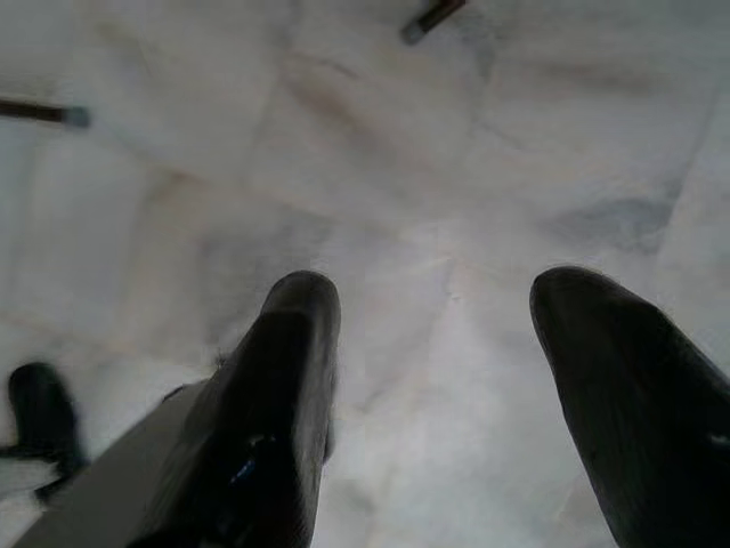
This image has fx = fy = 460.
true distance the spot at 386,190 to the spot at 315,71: 203mm.
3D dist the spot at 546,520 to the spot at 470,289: 363mm.
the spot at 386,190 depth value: 685mm.
